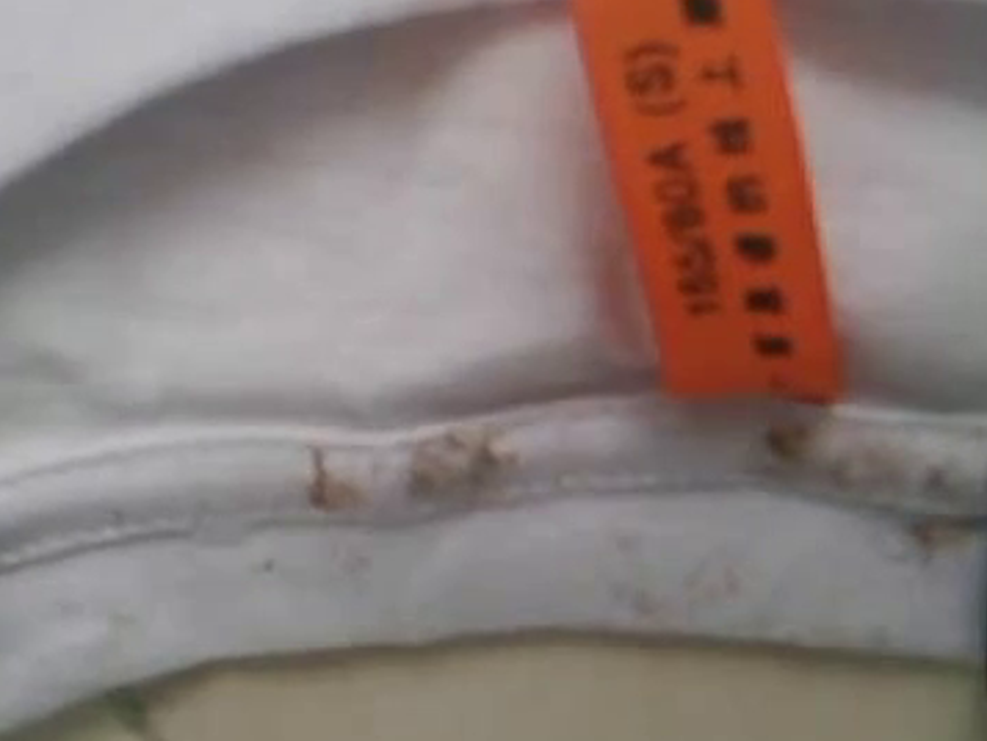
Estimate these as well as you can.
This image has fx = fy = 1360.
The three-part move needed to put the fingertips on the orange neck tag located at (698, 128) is 1 cm right, 5 cm up and 1 cm back.
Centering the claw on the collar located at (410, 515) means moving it 1 cm left and 1 cm up.
